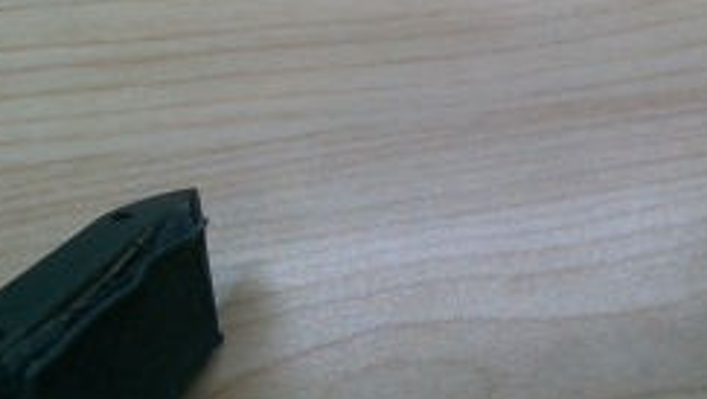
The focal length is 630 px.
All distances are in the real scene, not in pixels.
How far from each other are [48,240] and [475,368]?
0.321 feet

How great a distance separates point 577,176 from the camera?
5.42 inches

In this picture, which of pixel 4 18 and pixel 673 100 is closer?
pixel 673 100

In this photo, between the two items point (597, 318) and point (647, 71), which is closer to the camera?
point (597, 318)

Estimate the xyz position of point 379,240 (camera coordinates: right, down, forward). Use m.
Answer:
(0.006, 0.009, 0.139)

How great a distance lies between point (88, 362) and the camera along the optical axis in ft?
0.240

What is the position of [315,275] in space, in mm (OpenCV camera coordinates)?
(-8, 16, 138)

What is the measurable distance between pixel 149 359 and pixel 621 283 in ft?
0.300

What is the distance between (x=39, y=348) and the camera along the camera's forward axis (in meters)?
0.067

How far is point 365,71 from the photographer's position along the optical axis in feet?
0.521

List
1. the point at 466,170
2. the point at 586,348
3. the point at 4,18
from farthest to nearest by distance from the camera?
the point at 4,18, the point at 466,170, the point at 586,348

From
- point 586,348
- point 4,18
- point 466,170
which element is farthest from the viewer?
point 4,18

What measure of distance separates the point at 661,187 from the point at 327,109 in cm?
8.0

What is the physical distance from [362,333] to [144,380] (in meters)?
0.055

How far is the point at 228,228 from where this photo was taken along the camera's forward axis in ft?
0.480

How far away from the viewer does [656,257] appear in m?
0.127

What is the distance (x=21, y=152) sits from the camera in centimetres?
16.3

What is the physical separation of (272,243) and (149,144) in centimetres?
4.1

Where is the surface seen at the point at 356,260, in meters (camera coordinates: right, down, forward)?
(0.001, 0.013, 0.138)

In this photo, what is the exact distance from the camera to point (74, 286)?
0.242ft

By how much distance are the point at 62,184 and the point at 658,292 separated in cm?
13.5

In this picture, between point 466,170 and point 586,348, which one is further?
point 466,170

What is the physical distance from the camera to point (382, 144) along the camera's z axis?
0.149 meters
